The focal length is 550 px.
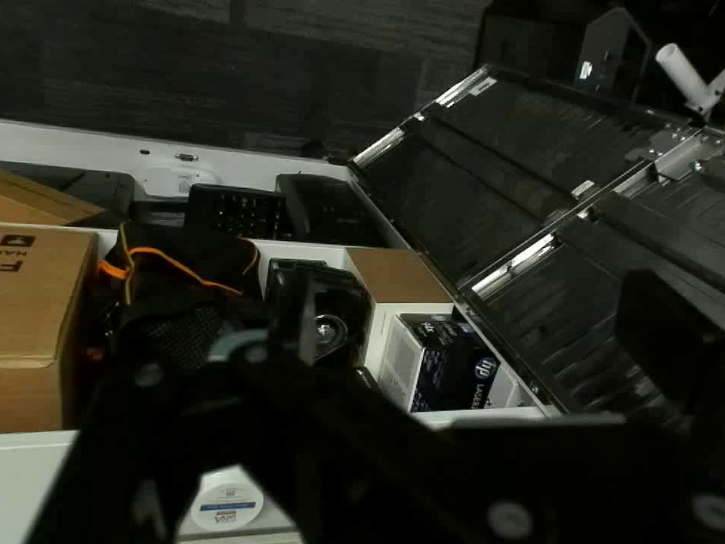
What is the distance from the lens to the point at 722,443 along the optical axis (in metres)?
0.078

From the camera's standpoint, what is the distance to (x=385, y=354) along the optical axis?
95.0 cm

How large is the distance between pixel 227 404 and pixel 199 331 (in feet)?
2.190

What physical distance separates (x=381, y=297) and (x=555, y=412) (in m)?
0.363

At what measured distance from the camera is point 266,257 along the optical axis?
1050 millimetres

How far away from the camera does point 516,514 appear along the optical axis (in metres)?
0.066

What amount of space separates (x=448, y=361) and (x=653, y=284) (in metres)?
0.727

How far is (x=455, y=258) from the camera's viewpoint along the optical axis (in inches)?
40.30

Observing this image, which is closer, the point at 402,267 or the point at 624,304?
the point at 624,304

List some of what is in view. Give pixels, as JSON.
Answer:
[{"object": "white roll", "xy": [226, 506]}]

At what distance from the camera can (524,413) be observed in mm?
704

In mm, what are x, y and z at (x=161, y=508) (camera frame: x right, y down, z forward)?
(-29, 34, 80)

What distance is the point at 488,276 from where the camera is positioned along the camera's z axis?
3.032 feet

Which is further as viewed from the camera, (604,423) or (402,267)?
(402,267)

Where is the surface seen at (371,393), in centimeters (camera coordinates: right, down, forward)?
(0.2, 2.1, 9.4)

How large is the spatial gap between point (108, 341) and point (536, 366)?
1.869 feet

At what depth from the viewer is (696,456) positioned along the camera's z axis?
74 millimetres

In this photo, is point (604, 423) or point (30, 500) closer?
point (604, 423)
